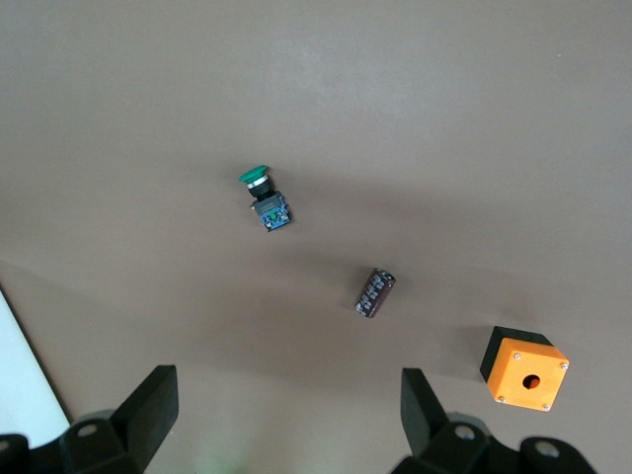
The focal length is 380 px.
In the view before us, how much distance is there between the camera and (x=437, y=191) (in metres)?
0.482

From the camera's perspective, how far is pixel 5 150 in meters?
0.510

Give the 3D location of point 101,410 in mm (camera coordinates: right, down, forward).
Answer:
(-357, 282, 621)

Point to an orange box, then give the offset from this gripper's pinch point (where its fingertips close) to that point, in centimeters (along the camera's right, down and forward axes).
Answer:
[525, 367], offset (26.9, 10.1, 30.9)

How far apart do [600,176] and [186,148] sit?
1.698 feet

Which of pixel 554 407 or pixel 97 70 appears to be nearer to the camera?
pixel 97 70

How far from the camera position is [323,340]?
553 mm

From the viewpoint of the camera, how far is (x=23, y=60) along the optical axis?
1.558 ft

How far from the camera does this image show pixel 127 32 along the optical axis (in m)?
0.456

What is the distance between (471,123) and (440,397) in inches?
15.36

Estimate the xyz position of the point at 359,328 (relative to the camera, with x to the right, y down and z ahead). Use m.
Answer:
(0.059, 0.128, 0.544)

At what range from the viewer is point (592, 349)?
1.724 feet

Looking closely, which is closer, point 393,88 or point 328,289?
point 393,88

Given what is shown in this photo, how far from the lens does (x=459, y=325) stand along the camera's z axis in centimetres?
53.0

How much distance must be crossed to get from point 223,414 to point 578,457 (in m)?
0.599

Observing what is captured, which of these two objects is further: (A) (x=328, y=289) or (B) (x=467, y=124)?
(A) (x=328, y=289)

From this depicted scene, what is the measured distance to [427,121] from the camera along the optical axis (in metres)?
0.459

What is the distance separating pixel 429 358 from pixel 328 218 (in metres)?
0.252
